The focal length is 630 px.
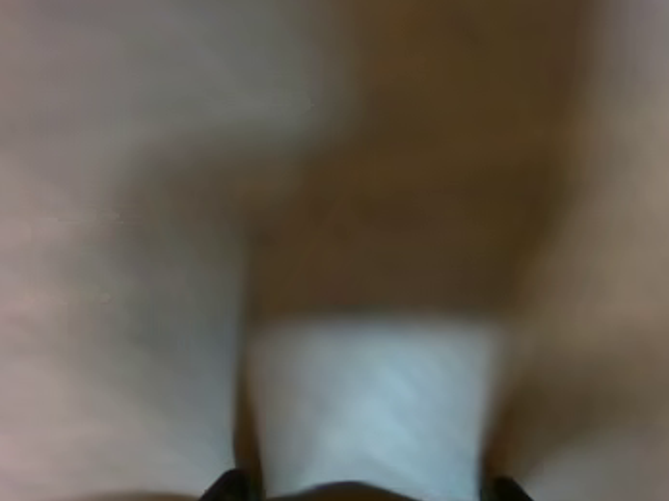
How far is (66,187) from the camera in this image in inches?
3.22

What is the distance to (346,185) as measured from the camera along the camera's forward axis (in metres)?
0.08

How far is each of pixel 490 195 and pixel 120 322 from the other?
0.05 meters

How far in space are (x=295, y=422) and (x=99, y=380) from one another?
3.0cm

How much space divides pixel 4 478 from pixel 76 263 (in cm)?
4.5

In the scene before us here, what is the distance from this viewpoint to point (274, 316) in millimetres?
87

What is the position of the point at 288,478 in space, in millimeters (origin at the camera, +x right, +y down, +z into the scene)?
(-7, 36, 99)

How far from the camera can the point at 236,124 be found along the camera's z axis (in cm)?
7.6

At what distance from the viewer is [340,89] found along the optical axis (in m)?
0.07

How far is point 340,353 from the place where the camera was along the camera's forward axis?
0.289ft

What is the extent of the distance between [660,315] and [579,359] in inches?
0.49

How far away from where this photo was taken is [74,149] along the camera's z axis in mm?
79

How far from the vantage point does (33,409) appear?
98mm

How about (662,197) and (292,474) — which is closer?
(662,197)

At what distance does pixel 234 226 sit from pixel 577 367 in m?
0.05

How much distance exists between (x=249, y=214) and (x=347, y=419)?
0.04 m

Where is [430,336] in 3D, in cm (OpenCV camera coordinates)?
(1.3, 1.2, 8.6)

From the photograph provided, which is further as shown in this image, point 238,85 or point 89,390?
point 89,390

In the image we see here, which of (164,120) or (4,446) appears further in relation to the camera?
(4,446)

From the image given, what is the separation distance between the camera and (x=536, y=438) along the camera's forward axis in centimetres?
9.1

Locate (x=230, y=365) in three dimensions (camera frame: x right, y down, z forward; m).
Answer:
(-0.015, 0.017, 0.091)
